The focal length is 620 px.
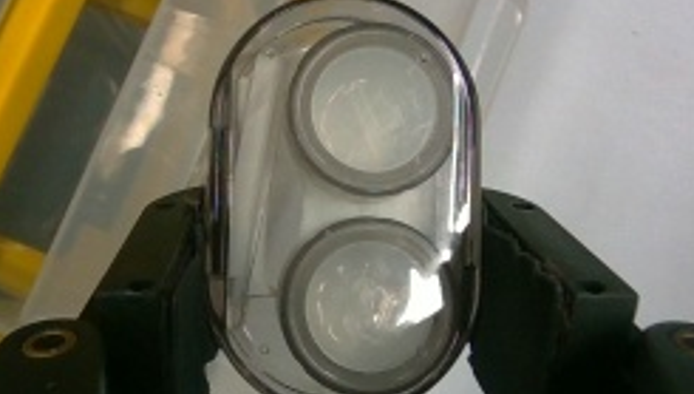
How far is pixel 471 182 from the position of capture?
0.096m

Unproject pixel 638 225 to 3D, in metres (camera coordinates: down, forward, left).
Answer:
(0.015, 0.334, -0.149)

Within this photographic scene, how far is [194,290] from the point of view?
8.4cm

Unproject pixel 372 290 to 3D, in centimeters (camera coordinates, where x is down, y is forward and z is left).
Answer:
(1.4, 9.2, -0.4)

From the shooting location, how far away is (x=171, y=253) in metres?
0.082

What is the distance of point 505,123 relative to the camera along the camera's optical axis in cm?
34.4

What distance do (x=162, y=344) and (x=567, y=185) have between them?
0.982 feet

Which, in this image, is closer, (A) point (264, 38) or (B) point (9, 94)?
(A) point (264, 38)

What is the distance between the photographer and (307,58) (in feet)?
0.304

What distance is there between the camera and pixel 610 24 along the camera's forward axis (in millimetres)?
357

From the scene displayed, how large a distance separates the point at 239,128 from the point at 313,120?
0.011m

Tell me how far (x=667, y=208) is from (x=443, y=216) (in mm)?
285

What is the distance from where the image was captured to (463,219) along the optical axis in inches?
3.75

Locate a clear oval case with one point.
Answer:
(347, 197)

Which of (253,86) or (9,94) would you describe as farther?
(9,94)

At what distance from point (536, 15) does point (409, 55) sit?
0.953ft

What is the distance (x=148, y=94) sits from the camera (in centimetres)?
14.5

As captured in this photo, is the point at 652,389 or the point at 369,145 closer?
the point at 652,389
